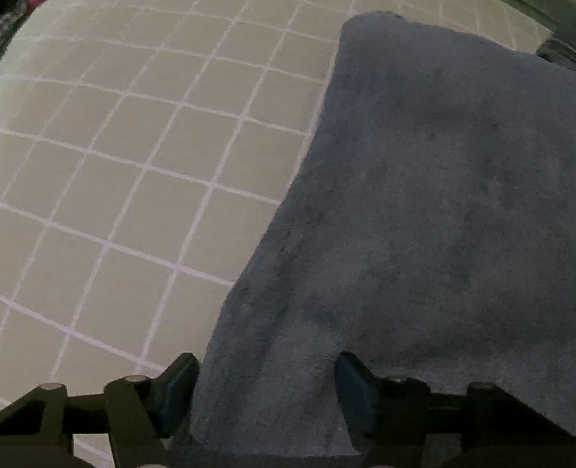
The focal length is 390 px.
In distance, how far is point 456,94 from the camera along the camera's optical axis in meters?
0.190

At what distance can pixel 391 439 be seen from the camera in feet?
0.223

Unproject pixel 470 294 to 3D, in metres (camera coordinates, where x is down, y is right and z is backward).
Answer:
(0.023, 0.076, -0.147)

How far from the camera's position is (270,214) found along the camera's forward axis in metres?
0.185

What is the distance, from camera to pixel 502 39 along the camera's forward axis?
0.288 m

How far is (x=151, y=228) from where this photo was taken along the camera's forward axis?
0.580ft

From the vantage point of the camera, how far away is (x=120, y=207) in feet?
0.590

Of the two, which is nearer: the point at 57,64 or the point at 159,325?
the point at 159,325

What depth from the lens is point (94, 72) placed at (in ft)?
0.715

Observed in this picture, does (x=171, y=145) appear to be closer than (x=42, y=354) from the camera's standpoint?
No

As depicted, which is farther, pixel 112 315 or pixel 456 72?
pixel 456 72

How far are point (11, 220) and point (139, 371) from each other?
0.111m

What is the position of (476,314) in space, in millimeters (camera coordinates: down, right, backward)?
(31, 78, -144)

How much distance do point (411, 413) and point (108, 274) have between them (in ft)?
0.468

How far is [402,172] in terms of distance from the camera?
17.0 centimetres

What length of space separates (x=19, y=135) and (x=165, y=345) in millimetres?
163

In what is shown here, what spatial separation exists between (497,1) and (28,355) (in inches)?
19.68

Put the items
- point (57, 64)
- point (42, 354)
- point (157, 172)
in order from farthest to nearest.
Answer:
1. point (57, 64)
2. point (157, 172)
3. point (42, 354)

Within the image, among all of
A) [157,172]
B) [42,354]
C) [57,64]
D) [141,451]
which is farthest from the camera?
[57,64]

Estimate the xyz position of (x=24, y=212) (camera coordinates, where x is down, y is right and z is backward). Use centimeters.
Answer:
(-1.5, -14.0, -17.3)

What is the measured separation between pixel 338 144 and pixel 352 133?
0.035 feet

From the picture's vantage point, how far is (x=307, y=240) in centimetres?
15.4

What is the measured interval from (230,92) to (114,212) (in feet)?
0.317
